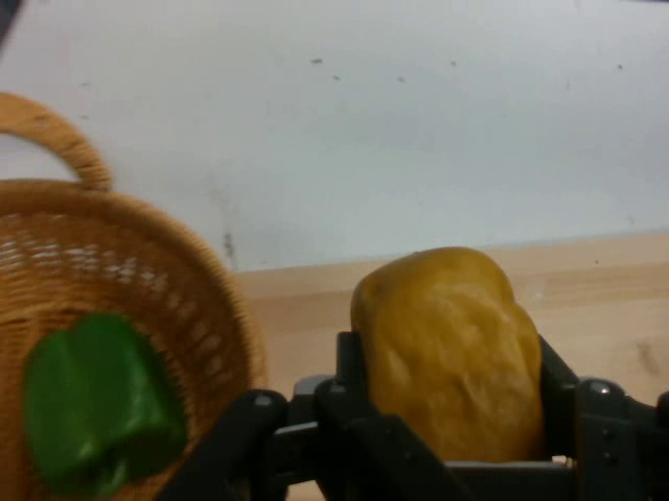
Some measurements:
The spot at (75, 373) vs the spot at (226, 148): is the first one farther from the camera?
No

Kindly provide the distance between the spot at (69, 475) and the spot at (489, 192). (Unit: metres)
Approx. 0.303 m

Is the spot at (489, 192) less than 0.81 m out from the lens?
Yes

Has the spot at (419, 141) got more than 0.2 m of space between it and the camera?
Yes

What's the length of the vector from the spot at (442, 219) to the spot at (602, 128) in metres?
Approx. 0.143 m

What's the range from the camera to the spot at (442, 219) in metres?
Approx. 0.423 m

